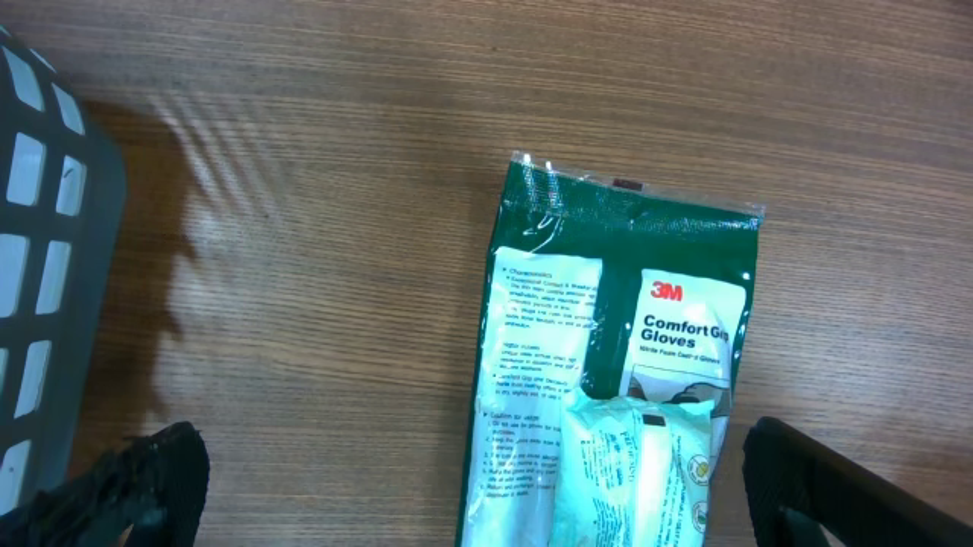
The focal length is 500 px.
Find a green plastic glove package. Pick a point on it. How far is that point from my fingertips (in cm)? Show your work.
Where the fingertips would meet: at (484, 448), depth ≈ 9.5 cm
Green plastic glove package: at (624, 259), depth ≈ 23.5 cm
Forward = object depth − fingertip depth = 23.5 − 9.5 = 14.0 cm
Right of the fingertips ≈ 6.5 cm
Down from the fingertips ≈ -4.1 cm
Distance = √(forward² + right² + down²) = √(14.0² + 6.5² + (-4.1)²) = 16.0 cm
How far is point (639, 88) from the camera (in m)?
0.261
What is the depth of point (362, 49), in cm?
24.5
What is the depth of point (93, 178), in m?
0.213
